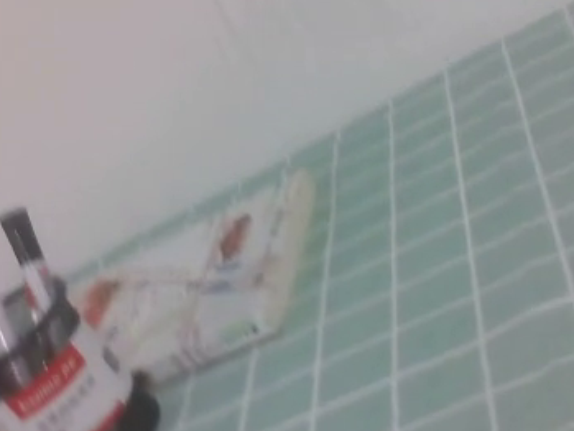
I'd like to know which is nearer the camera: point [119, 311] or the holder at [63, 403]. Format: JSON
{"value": "holder at [63, 403]"}
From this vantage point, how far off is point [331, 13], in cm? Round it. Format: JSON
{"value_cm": 74}
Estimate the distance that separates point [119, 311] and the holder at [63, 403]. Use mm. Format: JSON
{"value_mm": 168}
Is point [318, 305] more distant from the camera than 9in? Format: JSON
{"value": true}
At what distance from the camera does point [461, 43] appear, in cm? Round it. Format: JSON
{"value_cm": 75}
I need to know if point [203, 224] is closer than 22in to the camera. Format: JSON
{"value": false}
